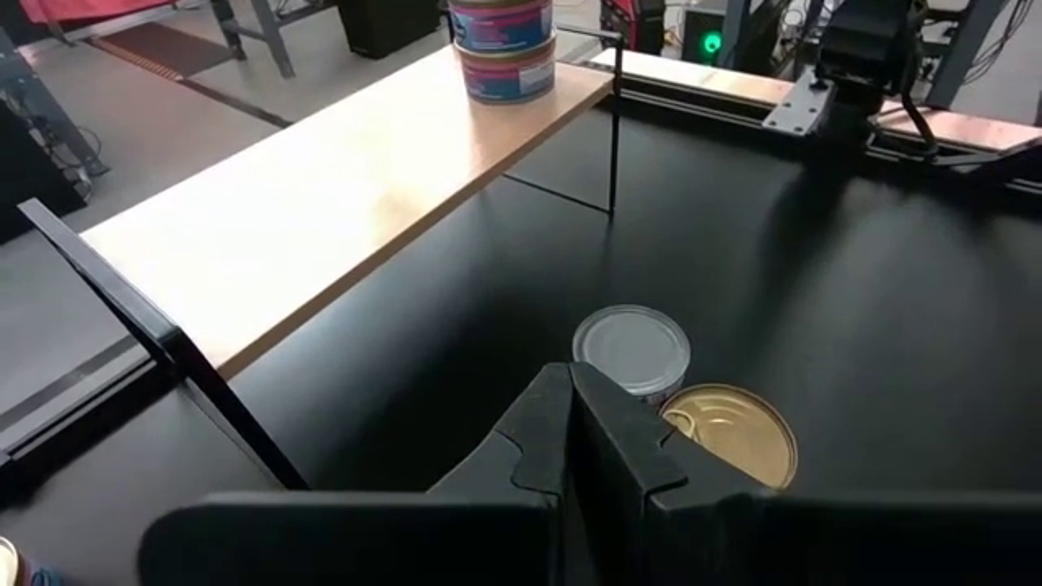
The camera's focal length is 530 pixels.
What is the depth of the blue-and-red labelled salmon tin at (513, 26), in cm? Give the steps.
True size ~ 7.8 cm
Endpoints: (453, 26), (552, 26)
Size in pixels = 552 - 453 = 99 px
Distance = focal length * true size / size in pixels = 530 * 7.8 / 99 = 41.8 cm
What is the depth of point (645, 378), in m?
0.375
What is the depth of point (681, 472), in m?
0.063
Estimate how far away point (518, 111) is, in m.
0.434
